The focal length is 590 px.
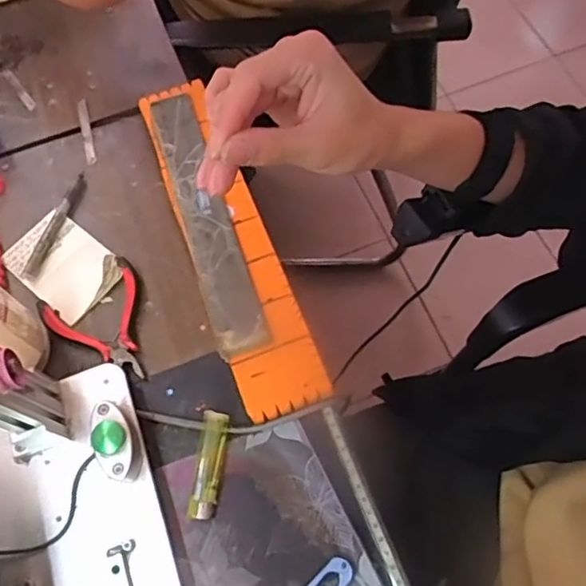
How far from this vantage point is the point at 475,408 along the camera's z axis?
0.531 metres

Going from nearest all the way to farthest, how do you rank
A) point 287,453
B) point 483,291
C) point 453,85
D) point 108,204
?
point 287,453 → point 108,204 → point 483,291 → point 453,85

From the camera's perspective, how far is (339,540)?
431 mm

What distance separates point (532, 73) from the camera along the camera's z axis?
1.423m

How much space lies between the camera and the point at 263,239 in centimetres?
52.6

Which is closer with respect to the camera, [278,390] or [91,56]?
[278,390]

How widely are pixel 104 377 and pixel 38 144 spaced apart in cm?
27.2

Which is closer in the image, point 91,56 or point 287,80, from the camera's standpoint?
point 287,80

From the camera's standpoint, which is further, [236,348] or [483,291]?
[483,291]

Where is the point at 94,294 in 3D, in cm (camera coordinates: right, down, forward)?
(-17.7, 0.2, 52.5)

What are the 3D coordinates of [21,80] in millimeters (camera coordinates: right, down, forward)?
(-288, -226, 627)

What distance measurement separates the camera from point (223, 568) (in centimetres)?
42.8

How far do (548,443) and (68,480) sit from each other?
0.355m

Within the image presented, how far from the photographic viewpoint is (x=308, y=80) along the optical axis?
312 mm

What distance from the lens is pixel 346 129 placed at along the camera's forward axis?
0.327m

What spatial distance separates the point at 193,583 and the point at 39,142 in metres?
0.440

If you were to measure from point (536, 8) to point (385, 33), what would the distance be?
100.3cm

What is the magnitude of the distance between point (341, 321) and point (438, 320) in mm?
207

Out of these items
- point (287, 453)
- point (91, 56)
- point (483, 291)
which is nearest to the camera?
point (287, 453)

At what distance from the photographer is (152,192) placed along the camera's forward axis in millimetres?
563

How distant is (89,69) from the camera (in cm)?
62.5

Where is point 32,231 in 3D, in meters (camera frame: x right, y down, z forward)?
(-0.243, -0.057, 0.550)

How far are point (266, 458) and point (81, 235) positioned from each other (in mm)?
267
